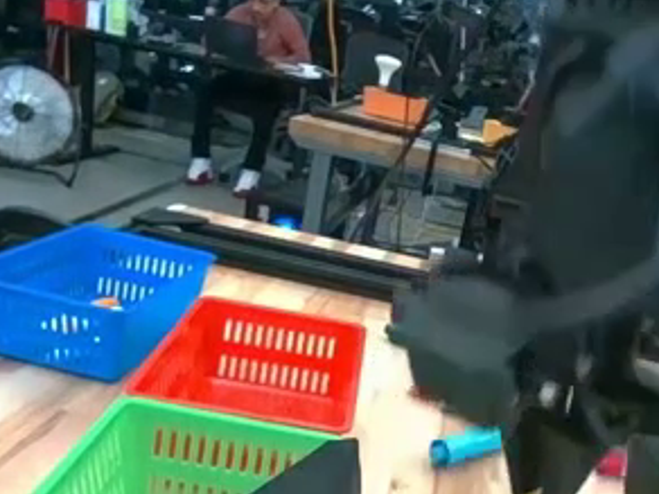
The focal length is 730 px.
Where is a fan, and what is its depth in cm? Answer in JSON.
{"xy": [19, 104], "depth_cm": 349.0}
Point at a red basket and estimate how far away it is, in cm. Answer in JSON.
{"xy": [251, 362], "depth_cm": 50.7}
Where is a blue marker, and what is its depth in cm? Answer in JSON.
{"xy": [457, 445], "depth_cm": 46.6}
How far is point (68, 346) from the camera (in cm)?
46.1
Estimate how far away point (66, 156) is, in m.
3.721
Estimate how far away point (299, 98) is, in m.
3.509
